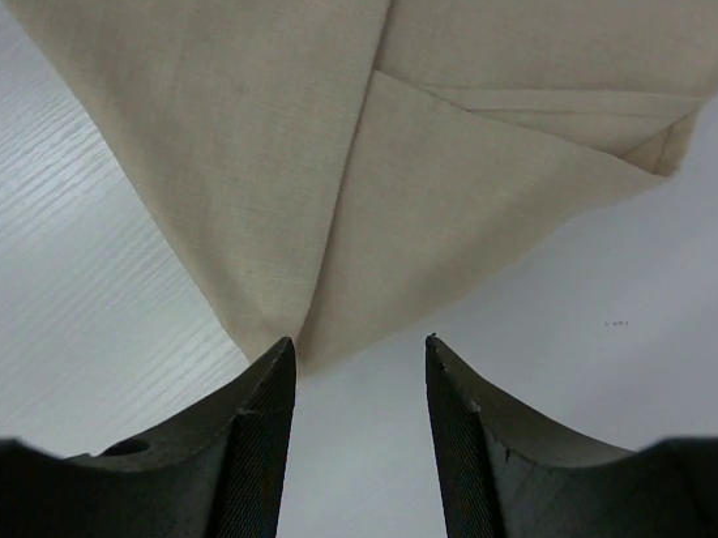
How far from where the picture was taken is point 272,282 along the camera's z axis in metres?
0.246

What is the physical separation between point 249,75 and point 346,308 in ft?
0.387

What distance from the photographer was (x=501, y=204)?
0.840 feet

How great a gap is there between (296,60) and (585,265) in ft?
0.593

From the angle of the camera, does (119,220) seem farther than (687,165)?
No

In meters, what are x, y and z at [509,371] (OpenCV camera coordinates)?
(0.083, 0.057, 0.280)

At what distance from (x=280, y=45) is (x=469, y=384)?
7.38 inches

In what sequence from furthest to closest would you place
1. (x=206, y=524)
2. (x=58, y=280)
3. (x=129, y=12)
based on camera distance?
(x=58, y=280) → (x=129, y=12) → (x=206, y=524)

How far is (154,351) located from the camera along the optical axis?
25.9 cm

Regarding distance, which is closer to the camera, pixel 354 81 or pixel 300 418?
pixel 354 81

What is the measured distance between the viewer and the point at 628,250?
0.273 meters

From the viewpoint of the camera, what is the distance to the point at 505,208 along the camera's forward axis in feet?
0.841

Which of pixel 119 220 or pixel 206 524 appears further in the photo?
pixel 119 220

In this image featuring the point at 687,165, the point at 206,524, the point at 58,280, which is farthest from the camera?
the point at 687,165

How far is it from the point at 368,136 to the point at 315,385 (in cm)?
13.1

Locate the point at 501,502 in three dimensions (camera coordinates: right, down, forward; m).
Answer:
(0.021, 0.034, 0.072)

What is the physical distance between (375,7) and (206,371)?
19.5 centimetres

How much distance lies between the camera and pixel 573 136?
0.258m

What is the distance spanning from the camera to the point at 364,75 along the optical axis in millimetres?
240

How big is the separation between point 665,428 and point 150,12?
0.352m

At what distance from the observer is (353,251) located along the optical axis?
0.251 meters

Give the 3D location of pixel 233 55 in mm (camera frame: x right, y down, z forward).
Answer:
(-57, -97, 233)

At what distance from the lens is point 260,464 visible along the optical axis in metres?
0.106
